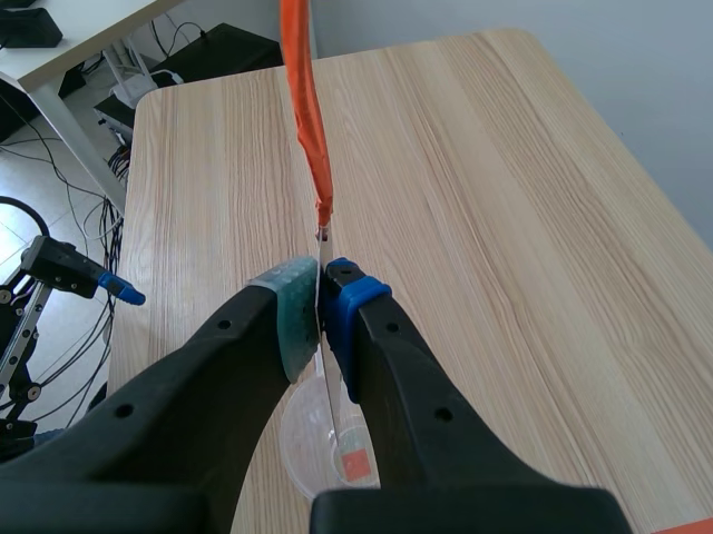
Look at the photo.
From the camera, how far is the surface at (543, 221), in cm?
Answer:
47.7
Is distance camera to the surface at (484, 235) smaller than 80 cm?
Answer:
Yes
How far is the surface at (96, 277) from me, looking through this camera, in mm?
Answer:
327
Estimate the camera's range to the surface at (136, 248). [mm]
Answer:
483
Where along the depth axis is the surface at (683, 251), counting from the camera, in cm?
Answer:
44.7
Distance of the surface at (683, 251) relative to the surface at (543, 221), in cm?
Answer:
14.3
